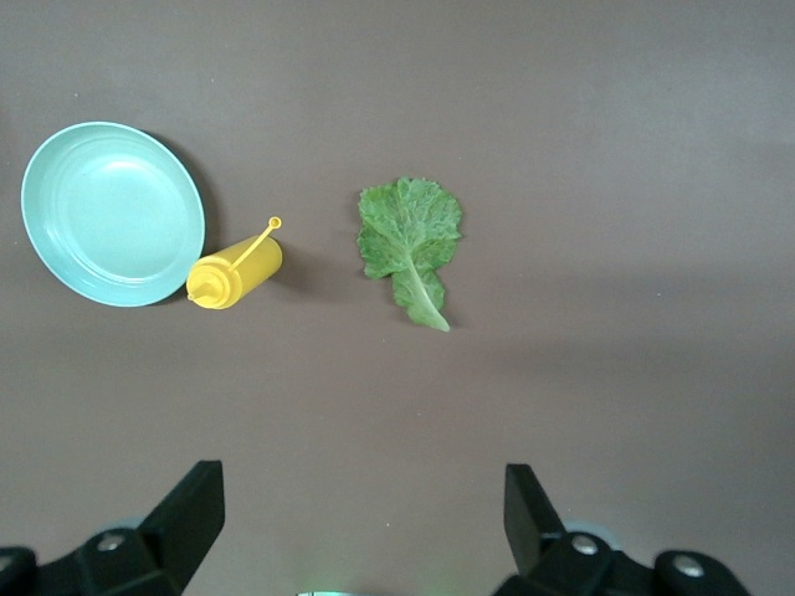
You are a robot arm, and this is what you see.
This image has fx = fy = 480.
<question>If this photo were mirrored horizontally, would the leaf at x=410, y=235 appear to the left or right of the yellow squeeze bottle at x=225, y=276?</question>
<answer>left</answer>
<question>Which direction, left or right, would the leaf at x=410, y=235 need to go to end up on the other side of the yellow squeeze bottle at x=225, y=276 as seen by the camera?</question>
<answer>left</answer>
